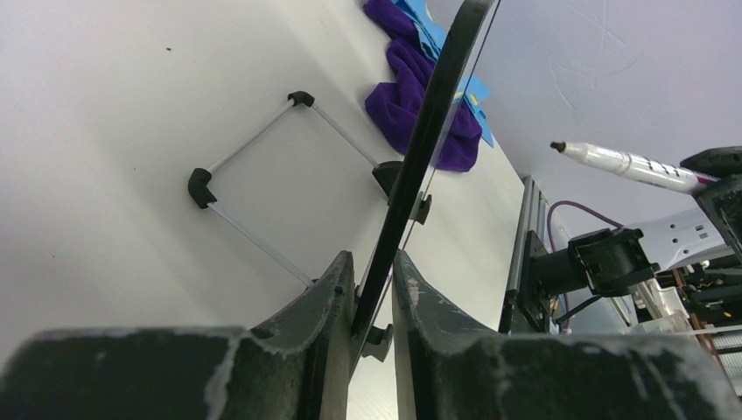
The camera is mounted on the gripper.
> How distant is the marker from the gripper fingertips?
approx. 10.9 centimeters
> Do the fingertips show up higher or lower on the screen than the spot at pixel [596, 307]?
higher
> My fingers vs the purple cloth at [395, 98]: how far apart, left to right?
right 2.6 centimeters
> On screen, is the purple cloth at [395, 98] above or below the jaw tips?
above
